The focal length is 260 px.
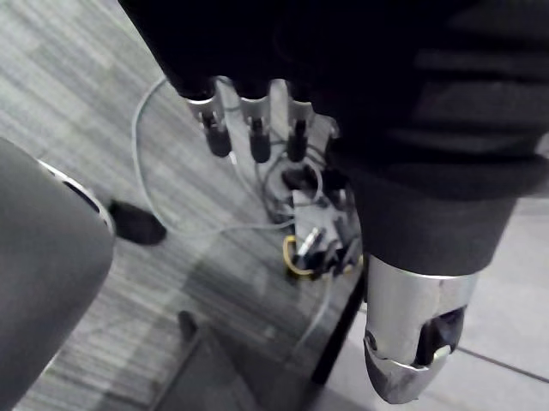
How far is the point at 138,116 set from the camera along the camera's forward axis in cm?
55.6

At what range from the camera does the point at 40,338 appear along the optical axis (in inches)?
6.51

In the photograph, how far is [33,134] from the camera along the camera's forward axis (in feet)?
1.535

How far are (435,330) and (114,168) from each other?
0.600 metres

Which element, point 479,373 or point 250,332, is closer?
point 479,373

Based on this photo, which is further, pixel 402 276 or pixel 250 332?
pixel 250 332

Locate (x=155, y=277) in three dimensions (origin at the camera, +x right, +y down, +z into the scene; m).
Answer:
(-0.277, 0.138, 0.569)

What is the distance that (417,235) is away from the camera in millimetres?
75

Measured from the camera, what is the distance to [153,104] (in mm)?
572

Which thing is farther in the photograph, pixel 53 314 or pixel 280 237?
pixel 280 237

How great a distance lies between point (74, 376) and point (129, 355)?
0.094m

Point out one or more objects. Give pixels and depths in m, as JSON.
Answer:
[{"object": "floor", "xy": [104, 138], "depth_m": 0.524}]

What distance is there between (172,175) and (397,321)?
570 mm

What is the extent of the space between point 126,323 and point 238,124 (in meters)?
0.517

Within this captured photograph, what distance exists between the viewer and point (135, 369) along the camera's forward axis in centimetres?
54.4

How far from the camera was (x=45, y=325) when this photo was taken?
0.545 feet

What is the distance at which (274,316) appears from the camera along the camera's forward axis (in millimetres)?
714

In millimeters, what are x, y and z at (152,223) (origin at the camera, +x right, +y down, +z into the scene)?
(-284, 20, 566)
